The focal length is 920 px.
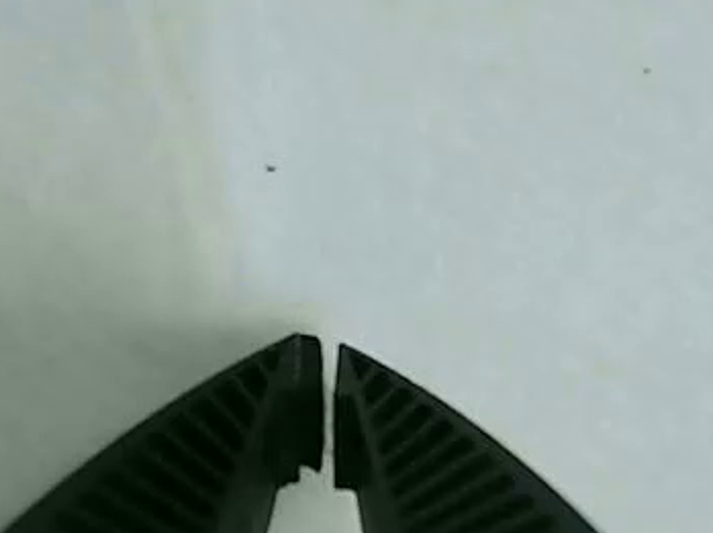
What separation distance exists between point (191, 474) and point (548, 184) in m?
0.068

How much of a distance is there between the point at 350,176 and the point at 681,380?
2.43 inches

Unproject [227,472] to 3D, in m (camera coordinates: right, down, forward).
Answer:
(-0.014, 0.022, 0.101)

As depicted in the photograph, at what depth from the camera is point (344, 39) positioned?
0.127 m

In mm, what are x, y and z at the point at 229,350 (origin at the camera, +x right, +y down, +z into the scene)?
(-17, 12, 127)

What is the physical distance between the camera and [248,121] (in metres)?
0.125

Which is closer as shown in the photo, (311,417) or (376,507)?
(376,507)

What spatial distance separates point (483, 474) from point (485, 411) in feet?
0.125

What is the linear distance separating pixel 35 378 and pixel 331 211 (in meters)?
0.045

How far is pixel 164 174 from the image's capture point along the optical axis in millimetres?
123

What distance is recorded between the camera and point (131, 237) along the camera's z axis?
0.404 ft

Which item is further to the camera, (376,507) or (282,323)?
(282,323)

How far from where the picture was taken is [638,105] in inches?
5.42

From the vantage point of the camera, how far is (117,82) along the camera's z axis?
0.396ft

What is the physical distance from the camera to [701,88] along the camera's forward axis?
0.140m

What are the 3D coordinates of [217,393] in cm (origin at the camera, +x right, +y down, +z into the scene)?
(-1.7, 1.5, 11.3)

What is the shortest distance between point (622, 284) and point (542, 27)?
4.1 cm

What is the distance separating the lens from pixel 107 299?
0.404 ft

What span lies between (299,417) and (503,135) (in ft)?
0.166

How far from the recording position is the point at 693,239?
0.142 metres

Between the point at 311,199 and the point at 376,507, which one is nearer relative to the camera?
the point at 376,507
